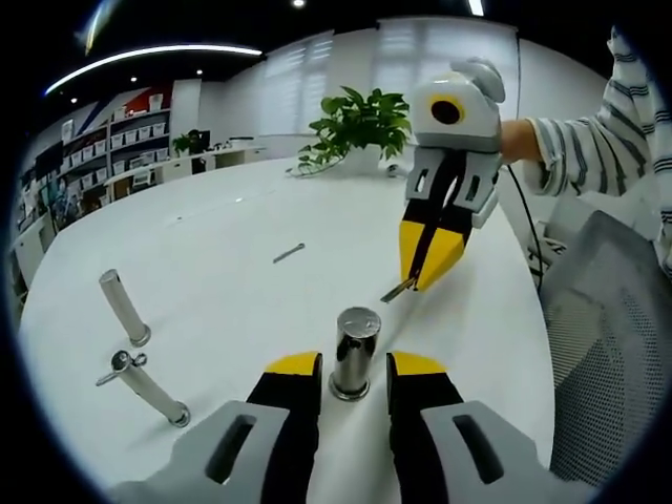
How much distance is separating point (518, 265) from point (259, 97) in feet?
14.975

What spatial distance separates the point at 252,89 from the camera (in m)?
3.130

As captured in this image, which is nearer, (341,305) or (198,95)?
(341,305)

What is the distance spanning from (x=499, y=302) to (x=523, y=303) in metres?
0.044

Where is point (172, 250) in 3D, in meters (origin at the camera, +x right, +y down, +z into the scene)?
(-0.252, -0.009, 0.240)

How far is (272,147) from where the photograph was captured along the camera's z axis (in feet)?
11.080

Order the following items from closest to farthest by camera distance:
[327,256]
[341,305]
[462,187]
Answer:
1. [462,187]
2. [341,305]
3. [327,256]

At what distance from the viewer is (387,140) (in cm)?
73.2

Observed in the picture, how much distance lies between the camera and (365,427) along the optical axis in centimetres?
10.3

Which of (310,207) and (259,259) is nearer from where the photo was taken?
(259,259)

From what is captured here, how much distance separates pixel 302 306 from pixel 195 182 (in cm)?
74.2

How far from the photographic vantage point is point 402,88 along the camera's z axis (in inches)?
77.82

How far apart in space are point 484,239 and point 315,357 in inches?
16.19

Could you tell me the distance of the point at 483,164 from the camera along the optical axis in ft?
0.483

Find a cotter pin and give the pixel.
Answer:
(119, 365)

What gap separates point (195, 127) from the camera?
3.436m

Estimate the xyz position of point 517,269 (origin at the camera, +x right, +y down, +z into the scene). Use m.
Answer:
(0.274, 0.021, 0.294)

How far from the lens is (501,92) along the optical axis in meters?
0.109
